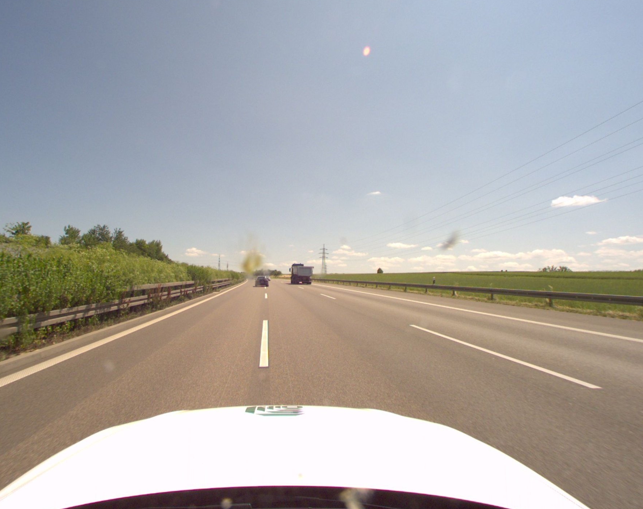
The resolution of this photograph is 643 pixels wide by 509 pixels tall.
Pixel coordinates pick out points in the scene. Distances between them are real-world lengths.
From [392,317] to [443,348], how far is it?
542cm

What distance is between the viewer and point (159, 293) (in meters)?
14.1

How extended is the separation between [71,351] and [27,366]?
1281 mm

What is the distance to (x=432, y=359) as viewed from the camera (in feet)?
21.6

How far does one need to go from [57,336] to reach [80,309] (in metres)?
1.02

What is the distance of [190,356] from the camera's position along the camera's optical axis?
652 centimetres

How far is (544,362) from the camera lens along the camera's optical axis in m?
6.52

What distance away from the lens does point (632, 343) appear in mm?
8603

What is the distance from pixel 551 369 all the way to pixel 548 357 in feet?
3.51

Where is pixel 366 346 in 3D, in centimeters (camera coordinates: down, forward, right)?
(195, 767, 88)

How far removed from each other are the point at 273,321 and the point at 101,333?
5331 millimetres

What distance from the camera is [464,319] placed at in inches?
501

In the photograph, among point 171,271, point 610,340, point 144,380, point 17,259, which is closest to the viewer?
point 144,380

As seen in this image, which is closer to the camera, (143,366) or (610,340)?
(143,366)

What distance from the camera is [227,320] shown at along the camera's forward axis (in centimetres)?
1213

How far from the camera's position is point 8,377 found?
4.80 meters

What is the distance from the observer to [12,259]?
602 cm

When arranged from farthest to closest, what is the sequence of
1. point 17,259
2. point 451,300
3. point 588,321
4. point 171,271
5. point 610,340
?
point 451,300 → point 171,271 → point 588,321 → point 610,340 → point 17,259

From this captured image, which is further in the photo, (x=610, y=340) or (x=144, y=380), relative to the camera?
(x=610, y=340)

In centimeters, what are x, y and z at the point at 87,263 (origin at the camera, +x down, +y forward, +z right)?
(25, 951, -699)

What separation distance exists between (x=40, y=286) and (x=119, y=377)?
11.8ft

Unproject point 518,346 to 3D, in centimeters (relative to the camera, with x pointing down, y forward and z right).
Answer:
(193, 806, 404)

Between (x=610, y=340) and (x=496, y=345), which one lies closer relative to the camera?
(x=496, y=345)
